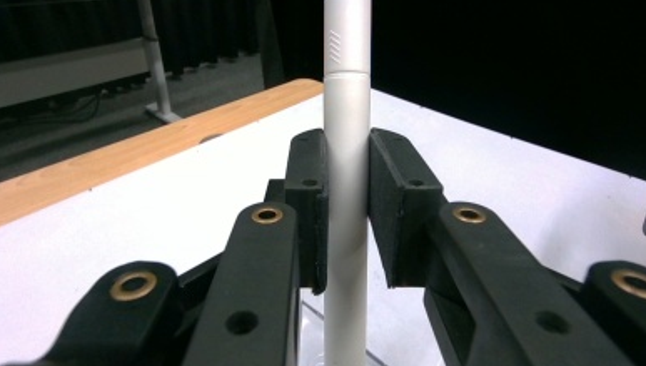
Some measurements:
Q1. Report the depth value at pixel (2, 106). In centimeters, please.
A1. 129.4 centimeters.

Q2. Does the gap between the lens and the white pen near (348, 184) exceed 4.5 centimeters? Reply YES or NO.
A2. YES.

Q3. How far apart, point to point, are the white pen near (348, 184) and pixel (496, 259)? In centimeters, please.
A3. 4.0 centimeters.

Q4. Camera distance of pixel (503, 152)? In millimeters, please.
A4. 430 millimeters.

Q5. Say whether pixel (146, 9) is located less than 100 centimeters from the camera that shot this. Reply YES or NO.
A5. NO.

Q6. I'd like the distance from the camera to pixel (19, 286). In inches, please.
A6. 9.3 inches.

